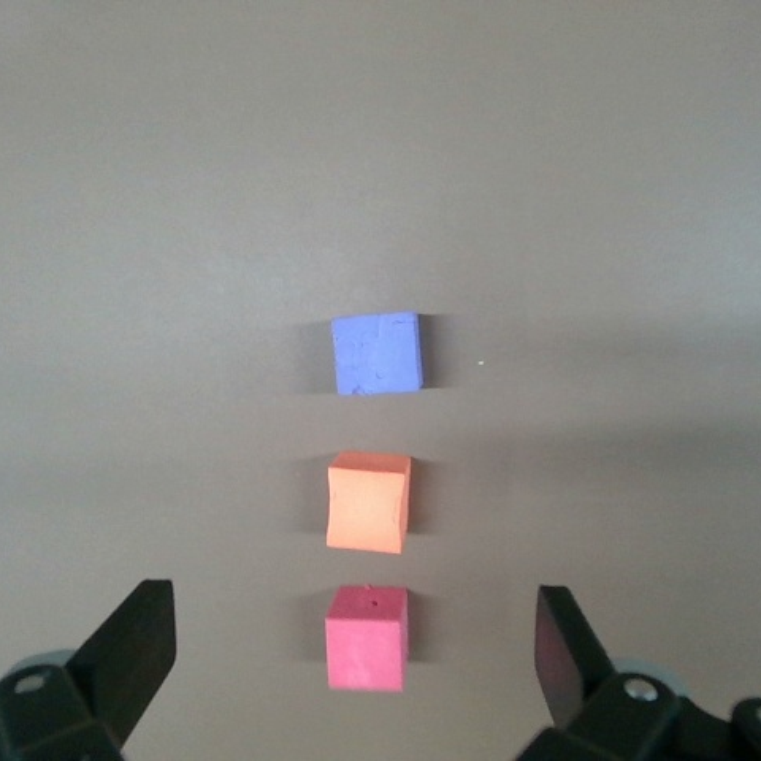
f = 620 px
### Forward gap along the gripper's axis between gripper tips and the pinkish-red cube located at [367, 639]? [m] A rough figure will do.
0.31

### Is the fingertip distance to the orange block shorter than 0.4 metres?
Yep.

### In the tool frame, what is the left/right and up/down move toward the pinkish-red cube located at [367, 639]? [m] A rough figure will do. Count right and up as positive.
-0.01, -0.16

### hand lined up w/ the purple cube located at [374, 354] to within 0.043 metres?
Nope.

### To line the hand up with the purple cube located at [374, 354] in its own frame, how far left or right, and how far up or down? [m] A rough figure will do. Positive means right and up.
-0.01, 0.06

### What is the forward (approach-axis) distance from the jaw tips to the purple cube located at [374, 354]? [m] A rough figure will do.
0.30

